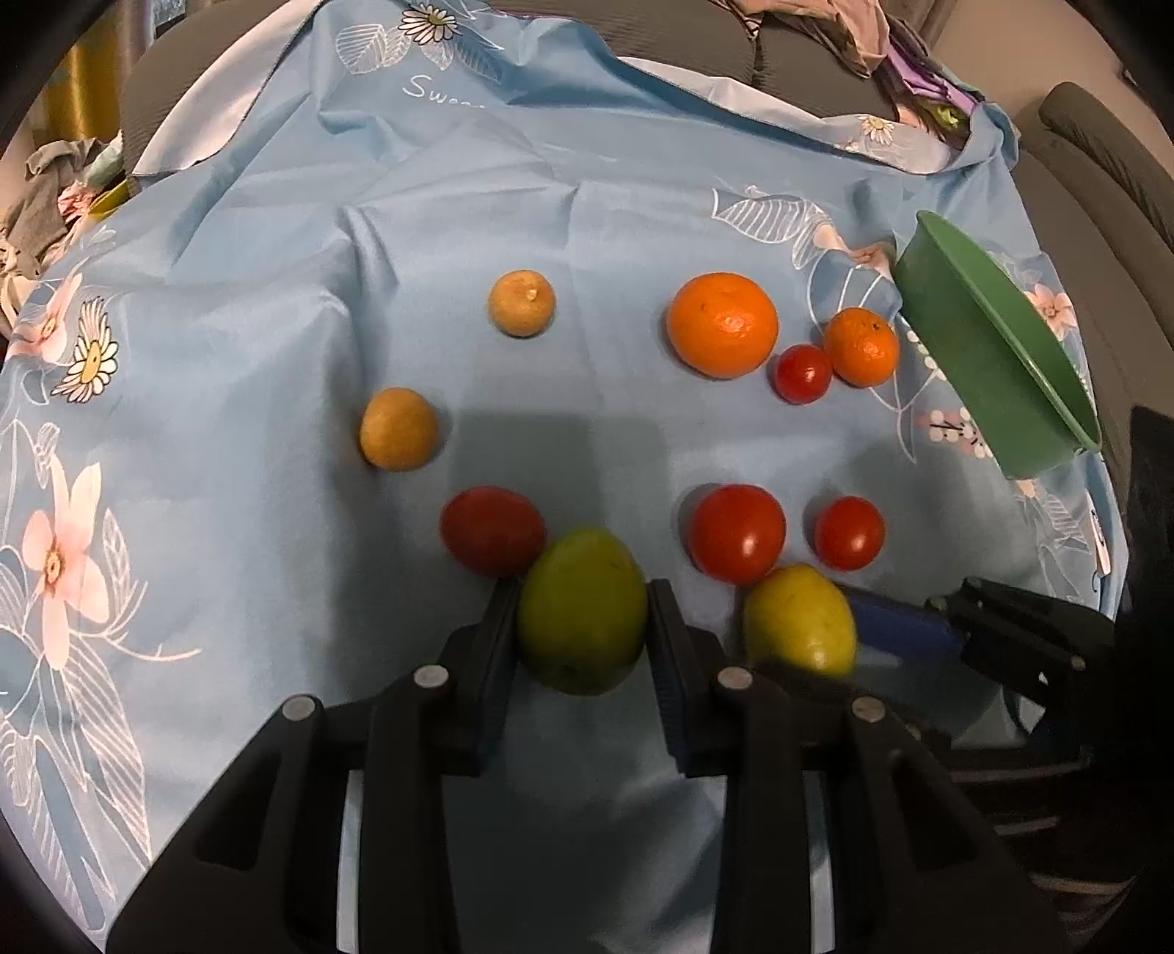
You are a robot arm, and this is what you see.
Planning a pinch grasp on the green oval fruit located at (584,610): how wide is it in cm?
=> 3.0 centimeters
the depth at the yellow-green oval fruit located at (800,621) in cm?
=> 10.9 centimeters
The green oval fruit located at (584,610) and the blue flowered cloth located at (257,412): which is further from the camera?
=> The blue flowered cloth
